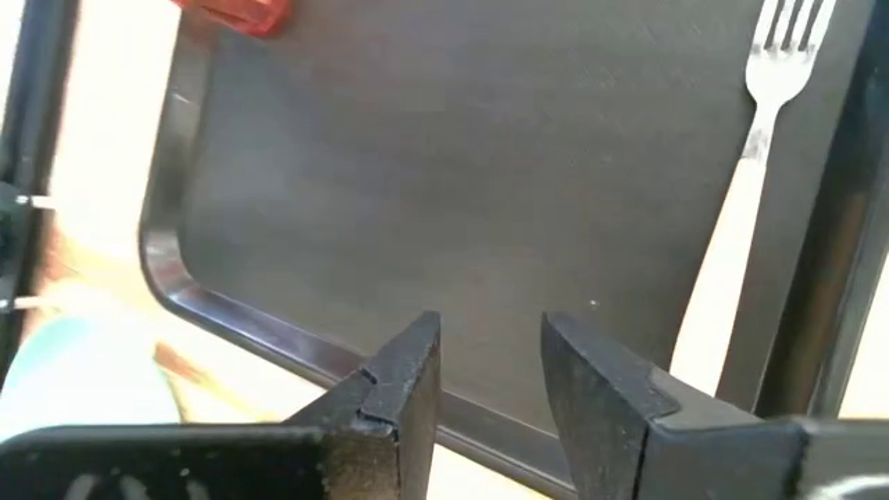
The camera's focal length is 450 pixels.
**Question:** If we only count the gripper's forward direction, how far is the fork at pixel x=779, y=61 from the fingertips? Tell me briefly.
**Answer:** Approx. 11.9 centimeters.

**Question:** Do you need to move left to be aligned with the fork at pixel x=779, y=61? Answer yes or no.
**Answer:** No

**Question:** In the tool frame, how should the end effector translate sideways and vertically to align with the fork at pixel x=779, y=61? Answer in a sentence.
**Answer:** The alignment correction needed for the fork at pixel x=779, y=61 in the tool frame is 13.4 centimeters to the right and 6.5 centimeters up.

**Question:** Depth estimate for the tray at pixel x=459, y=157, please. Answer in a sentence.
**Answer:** The camera is 26.6 centimeters from the tray at pixel x=459, y=157.

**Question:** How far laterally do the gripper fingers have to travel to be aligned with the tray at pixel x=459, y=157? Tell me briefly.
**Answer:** Probably 0.7 centimeters to the left.

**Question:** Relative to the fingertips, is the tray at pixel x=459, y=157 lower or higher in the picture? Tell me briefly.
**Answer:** In the picture, the tray at pixel x=459, y=157 appears higher than the fingertips.

